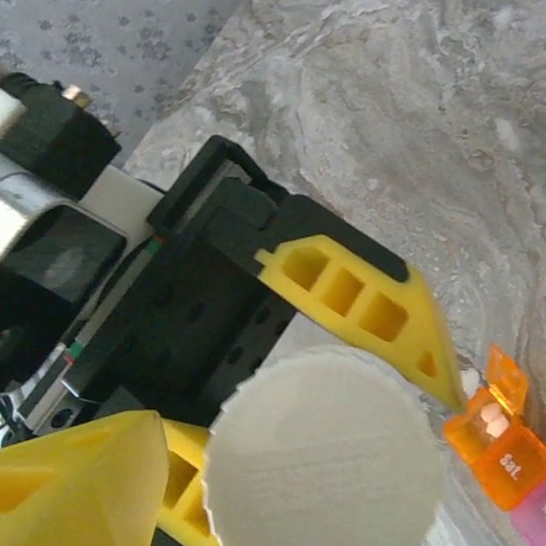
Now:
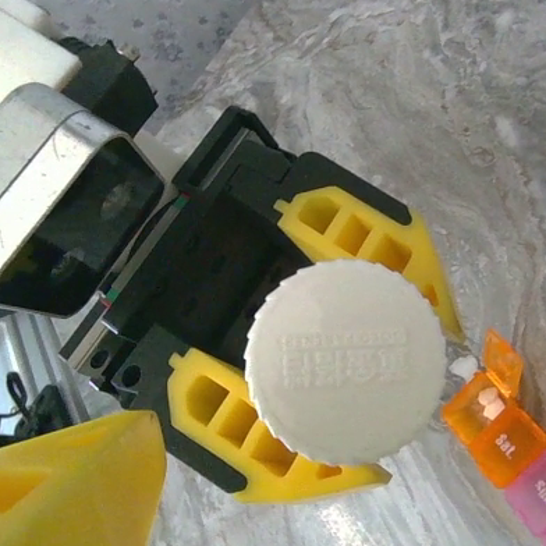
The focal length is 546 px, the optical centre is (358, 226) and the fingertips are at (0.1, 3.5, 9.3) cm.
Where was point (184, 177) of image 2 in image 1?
[158, 217]
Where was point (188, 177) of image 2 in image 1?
[163, 217]
